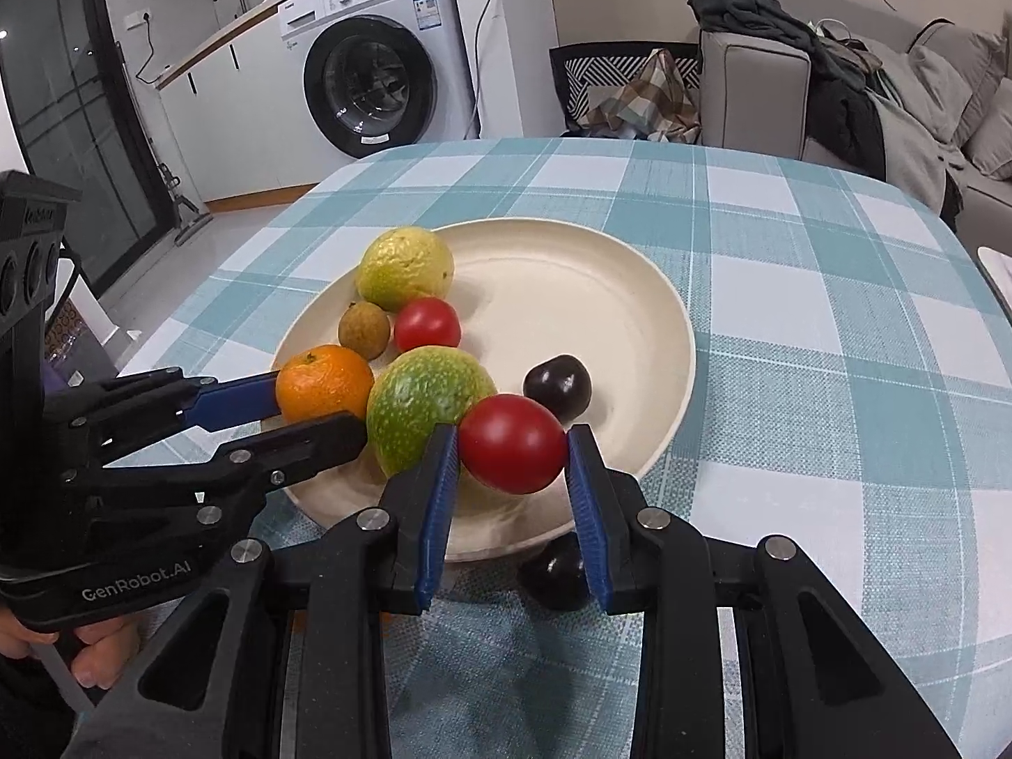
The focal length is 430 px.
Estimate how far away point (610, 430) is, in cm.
16.6
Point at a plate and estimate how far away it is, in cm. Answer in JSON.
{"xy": [538, 291], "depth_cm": 23.2}
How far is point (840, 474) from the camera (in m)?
0.131
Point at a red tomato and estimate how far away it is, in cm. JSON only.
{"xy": [511, 442], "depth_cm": 11.0}
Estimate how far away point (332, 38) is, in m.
0.959
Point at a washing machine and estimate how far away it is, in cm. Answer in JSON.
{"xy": [376, 40], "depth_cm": 93.8}
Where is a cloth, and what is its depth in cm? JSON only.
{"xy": [655, 109], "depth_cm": 122.6}
